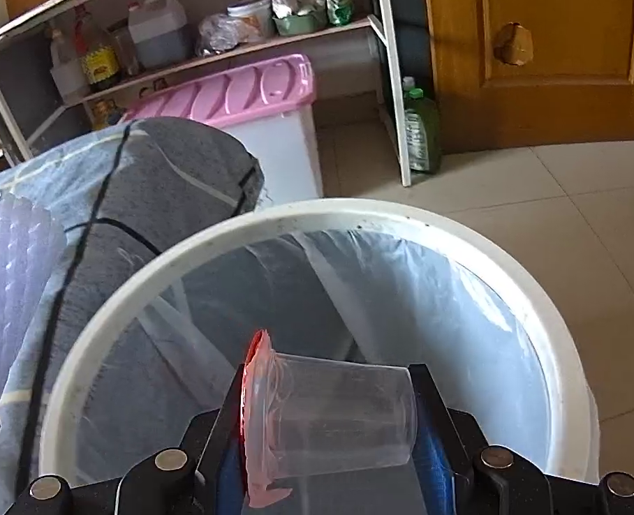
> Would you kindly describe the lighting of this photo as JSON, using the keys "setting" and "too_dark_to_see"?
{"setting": "indoor", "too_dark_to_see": false}
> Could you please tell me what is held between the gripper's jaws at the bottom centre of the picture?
A clear plastic cup with a torn red seal
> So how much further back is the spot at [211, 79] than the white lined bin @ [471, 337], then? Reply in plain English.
Approximately 90.5 cm.
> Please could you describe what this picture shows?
A gripper holds a clear plastic cup over a white bin lined with a plastic bag, with a grey-blue fabric-covered surface, shelves of bottles and containers, and a wooden door in the background.
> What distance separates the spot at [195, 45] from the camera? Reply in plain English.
It's 113.7 cm away.
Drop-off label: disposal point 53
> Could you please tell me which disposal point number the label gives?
The label gives disposal point 53.
